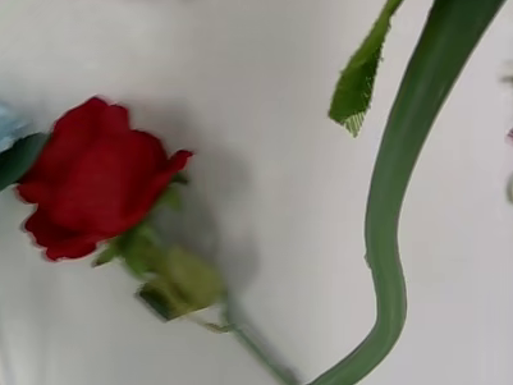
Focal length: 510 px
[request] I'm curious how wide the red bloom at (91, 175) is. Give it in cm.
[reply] 5.6
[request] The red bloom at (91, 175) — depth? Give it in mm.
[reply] 235
